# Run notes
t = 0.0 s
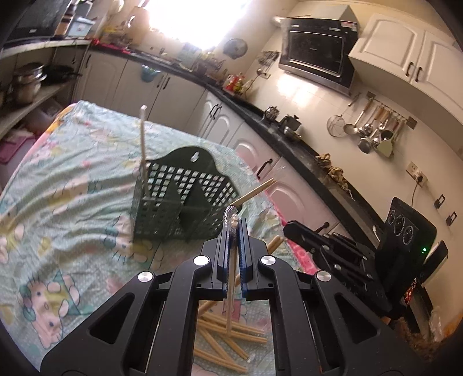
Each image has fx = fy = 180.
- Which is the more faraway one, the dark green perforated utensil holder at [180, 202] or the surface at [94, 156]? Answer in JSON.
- {"estimate": "surface at [94, 156]"}
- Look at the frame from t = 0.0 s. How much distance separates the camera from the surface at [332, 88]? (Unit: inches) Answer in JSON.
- {"estimate_in": 41.8}
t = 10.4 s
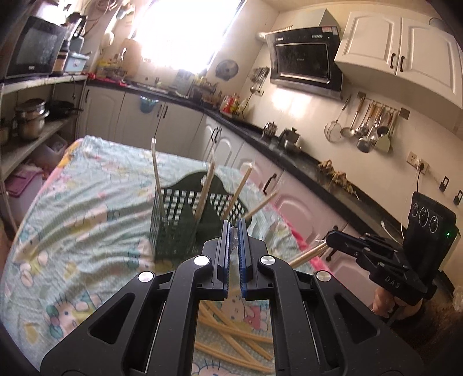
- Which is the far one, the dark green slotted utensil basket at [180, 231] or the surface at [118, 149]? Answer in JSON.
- {"estimate": "surface at [118, 149]"}
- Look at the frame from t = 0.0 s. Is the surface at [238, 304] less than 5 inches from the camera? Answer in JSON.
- {"estimate": false}
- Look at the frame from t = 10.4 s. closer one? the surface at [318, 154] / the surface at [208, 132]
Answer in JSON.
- {"estimate": "surface at [318, 154]"}
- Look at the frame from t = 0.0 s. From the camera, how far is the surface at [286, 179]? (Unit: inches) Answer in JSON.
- {"estimate_in": 29.0}
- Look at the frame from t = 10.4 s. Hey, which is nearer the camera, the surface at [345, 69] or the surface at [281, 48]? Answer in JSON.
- {"estimate": "surface at [345, 69]"}
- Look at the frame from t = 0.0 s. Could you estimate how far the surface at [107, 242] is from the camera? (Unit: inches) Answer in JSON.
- {"estimate_in": 8.7}
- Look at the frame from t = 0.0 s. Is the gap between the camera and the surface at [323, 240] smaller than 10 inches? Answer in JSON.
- {"estimate": true}
